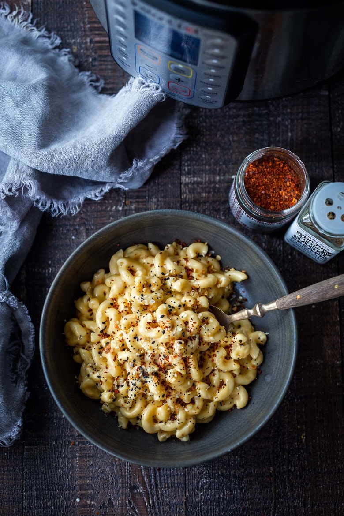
The estimate for the length of the display screen is 0.046 m.
The physical width of the gray ceramic bowl at 254,292 comes out to 0.199 m.
The span of the bowl rim from edge to edge is 0.191 m.
In this image, the depth of the gray ceramic bowl at 254,292 is roughly 0.538 m.
The z-distance from the camera to the bowl rim is 0.496 m.
The display screen appears at a camera distance of 0.426 m.
